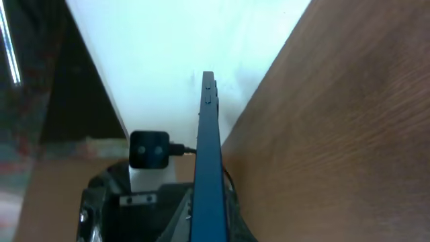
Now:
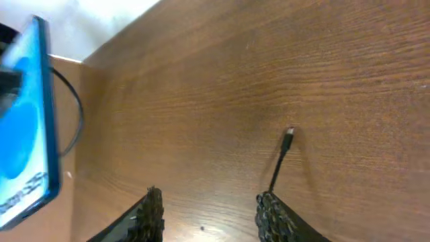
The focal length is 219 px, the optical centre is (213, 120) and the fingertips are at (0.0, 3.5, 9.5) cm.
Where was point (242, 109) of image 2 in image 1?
[392, 143]
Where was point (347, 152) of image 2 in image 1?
out of view
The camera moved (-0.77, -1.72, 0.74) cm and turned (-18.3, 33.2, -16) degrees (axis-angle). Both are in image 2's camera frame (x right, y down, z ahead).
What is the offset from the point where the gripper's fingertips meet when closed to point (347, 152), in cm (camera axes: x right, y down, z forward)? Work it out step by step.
Same point in image 1: out of view, so can't triangulate
Depth by eye ≈ 20.1 cm
Right of the camera ≈ 12.5 cm
Down from the camera ≈ 3.0 cm
Offset = (right, down, depth) - fingertips = (12.5, 3.0, 20.1) - (0.0, 3.5, 9.5) = (12.5, -0.5, 10.6) cm
Would the fingertips close on that exact spot? no
